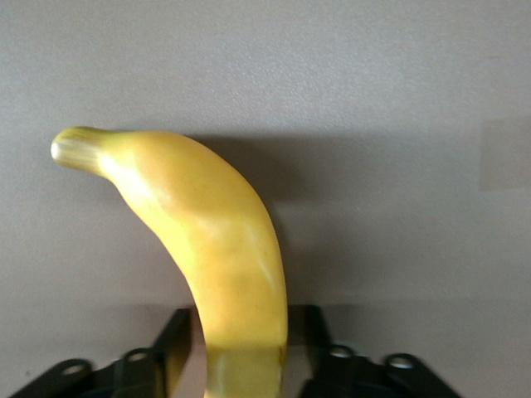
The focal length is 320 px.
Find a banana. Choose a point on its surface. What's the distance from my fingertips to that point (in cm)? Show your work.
Where the fingertips would meet: at (247, 324), depth ≈ 16.4 cm
Banana: at (205, 213), depth ≈ 10.4 cm
Forward = object depth − fingertip depth = 10.4 − 16.4 = -6.0 cm
Right of the fingertips ≈ -1.0 cm
Down from the fingertips ≈ -5.9 cm
Distance = √(forward² + right² + down²) = √((-6.0)² + (-1.0)² + (-5.9)²) = 8.5 cm
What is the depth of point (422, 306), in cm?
14.5
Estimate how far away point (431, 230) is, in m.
0.14
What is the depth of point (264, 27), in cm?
12.2
